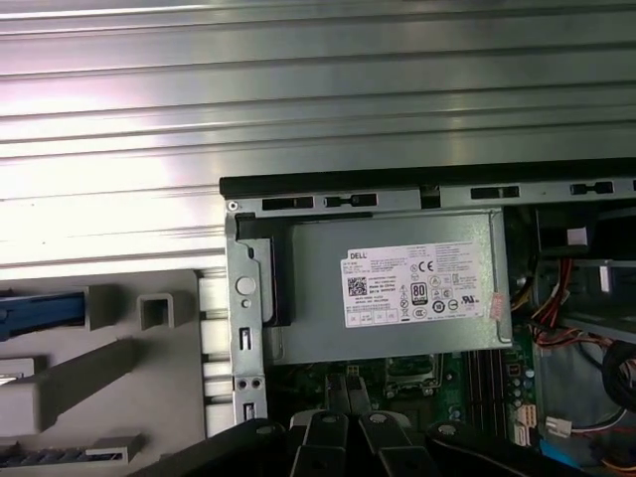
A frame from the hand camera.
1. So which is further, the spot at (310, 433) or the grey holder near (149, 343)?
The grey holder near (149, 343) is the farther one.
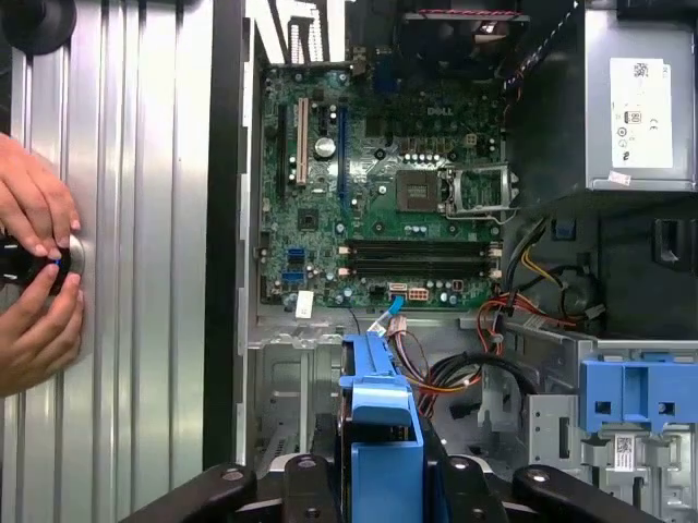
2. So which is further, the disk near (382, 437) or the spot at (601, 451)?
The spot at (601, 451) is the farther one.
